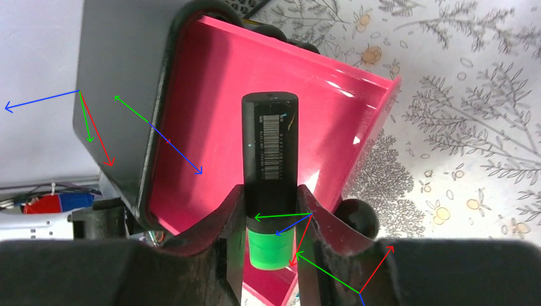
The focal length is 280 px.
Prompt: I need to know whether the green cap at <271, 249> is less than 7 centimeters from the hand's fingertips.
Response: yes

